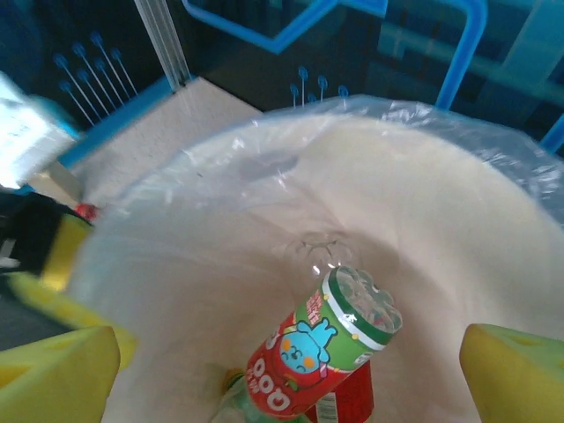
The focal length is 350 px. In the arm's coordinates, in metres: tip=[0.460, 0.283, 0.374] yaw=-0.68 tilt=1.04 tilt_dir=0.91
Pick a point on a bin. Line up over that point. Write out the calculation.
Bin: pixel (458, 220)
Spot straight below the gripper: (299, 402)
Error right in the picture ≈ 0.109 m
Error up in the picture ≈ 0.097 m
Picture right, in the arm's axes = (cos(yaw), sin(yaw)) = (cos(-0.68), sin(-0.68)) = (0.778, -0.629)
Picture up, in the arm's axes = (-sin(yaw), cos(yaw)) = (0.629, 0.778)
Move = error right × picture right + error up × picture up = 0.109 × (0.778, -0.629) + 0.097 × (0.629, 0.778) = (0.146, 0.007) m
New position = tip + move = (0.460, 0.283) + (0.146, 0.007) = (0.606, 0.290) m
Length of the move = √(0.146² + 0.007²) = 0.146 m
Lined up to begin with (within 0.02 m)? 0.146 ≥ 0.02, so no
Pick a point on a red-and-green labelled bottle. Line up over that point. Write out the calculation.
Red-and-green labelled bottle: pixel (322, 357)
Spot straight below the gripper: (299, 402)
Error right in the picture ≈ 0.016 m
Error up in the picture ≈ 0.023 m
Picture right, in the arm's axes = (cos(yaw), sin(yaw)) = (cos(-0.68), sin(-0.68)) = (0.778, -0.629)
Picture up, in the arm's axes = (-sin(yaw), cos(yaw)) = (0.629, 0.778)
Move = error right × picture right + error up × picture up = 0.016 × (0.778, -0.629) + 0.023 × (0.629, 0.778) = (0.027, 0.008) m
New position = tip + move = (0.460, 0.283) + (0.027, 0.008) = (0.487, 0.291) m
Length of the move = √(0.027² + 0.008²) = 0.028 m
Lined up to begin with (within 0.02 m)? 0.028 ≥ 0.02, so no
